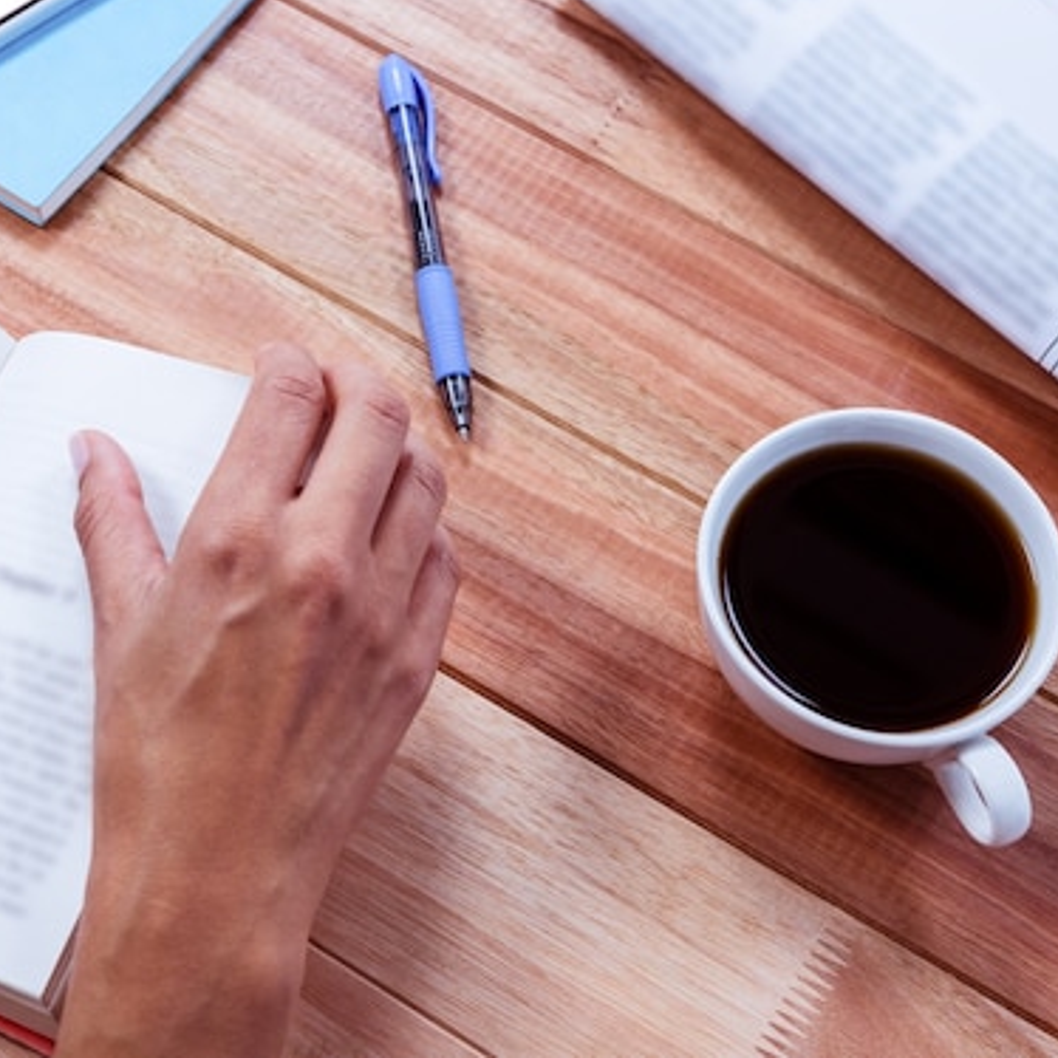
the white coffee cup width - 9.1 cm
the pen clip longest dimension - 4.2 cm
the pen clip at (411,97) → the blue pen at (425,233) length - 4.8 cm
